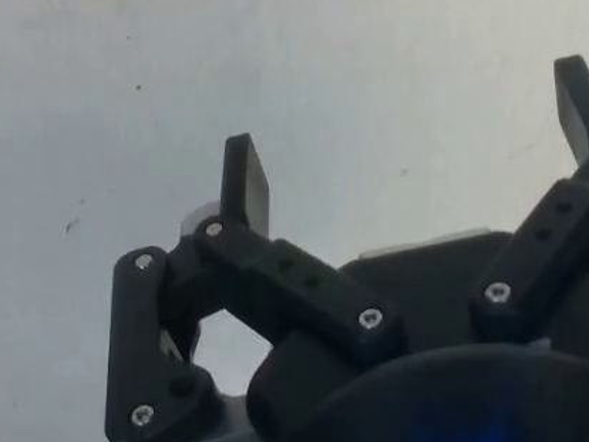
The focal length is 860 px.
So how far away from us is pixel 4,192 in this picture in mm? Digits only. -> 574
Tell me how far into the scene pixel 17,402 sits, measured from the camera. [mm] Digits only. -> 733
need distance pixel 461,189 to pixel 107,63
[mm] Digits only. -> 241
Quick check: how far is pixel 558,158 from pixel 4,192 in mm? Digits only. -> 362
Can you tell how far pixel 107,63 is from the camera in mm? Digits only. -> 507
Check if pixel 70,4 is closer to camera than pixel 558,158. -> Yes.
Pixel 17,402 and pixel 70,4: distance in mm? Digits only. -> 388
